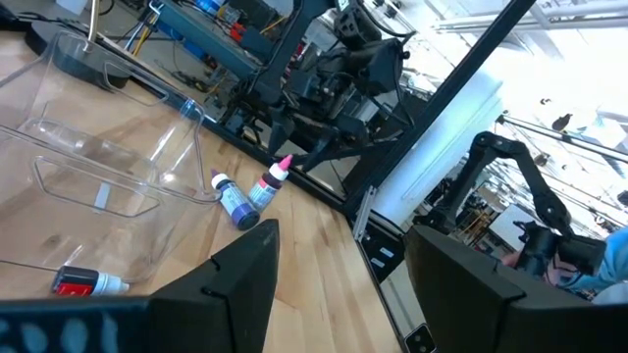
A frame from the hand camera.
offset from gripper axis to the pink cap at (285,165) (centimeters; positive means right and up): -6, -8
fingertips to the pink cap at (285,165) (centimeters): 37
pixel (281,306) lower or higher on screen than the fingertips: lower
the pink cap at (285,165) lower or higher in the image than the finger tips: higher
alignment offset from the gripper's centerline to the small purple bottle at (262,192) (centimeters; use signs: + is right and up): -9, -12
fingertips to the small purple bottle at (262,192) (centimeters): 38
